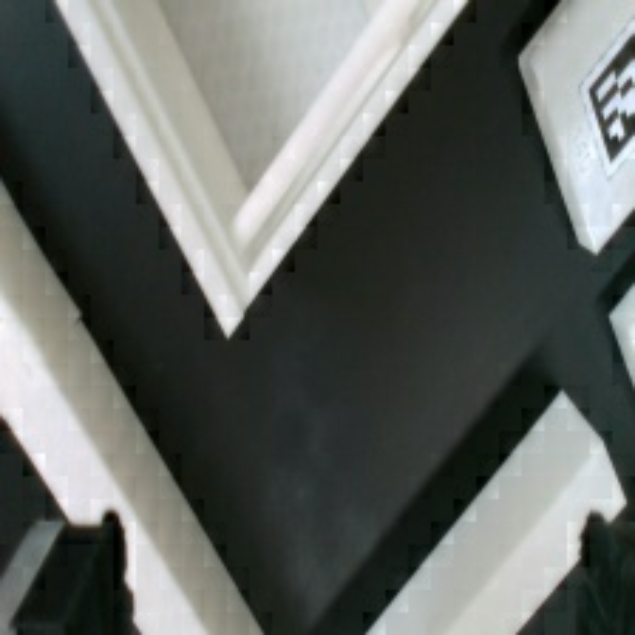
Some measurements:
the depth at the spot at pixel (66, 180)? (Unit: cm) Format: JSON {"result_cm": 18.1}
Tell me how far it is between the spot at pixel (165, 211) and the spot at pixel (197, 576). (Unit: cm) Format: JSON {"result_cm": 10.5}
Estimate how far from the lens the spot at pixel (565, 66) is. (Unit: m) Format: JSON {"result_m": 0.169}
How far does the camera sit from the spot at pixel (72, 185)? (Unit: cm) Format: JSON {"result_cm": 18.2}
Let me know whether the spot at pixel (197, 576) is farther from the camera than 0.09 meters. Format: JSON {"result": true}
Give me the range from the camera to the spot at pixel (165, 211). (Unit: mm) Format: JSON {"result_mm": 127}
